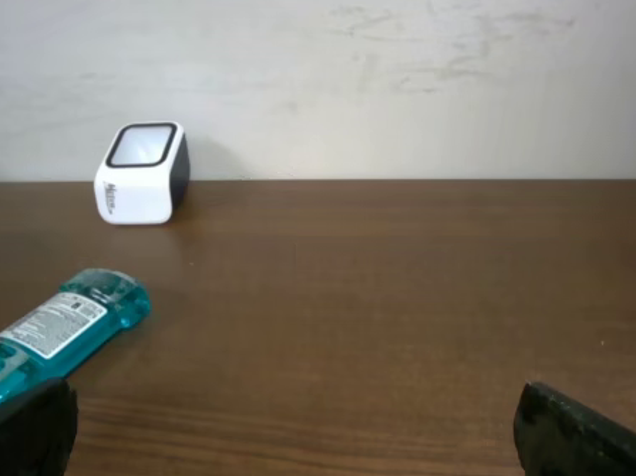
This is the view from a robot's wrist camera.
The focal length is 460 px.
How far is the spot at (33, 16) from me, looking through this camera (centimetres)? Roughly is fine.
56 centimetres
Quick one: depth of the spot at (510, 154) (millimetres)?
597 millimetres
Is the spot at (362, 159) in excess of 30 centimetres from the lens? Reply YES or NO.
YES
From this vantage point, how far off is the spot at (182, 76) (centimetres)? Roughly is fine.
58 centimetres
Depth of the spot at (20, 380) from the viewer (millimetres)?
287 millimetres
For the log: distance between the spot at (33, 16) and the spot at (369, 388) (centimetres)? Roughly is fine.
60 centimetres
